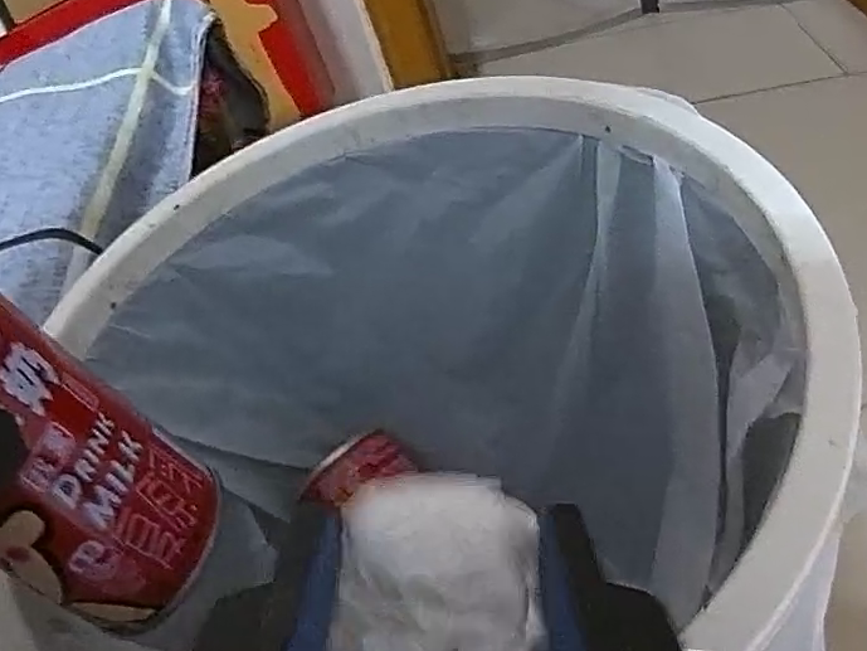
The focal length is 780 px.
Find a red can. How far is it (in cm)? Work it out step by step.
Position in the image: (369, 458)
Endpoints: (299, 494), (403, 447)
Span in pixels = sqrt((403 - 299)^2 + (494 - 447)^2) = 114 px
Physical span ≈ 4.5 cm
Depth = focal length * physical span / span in pixels = 780 * 4.5 / 114 = 30.8 cm
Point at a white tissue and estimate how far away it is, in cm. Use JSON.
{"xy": [438, 572], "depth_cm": 12.2}
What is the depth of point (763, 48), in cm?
116.5
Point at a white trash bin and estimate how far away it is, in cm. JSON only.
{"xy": [438, 197], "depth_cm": 28.4}
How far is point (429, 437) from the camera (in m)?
0.32
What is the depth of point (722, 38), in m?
1.21
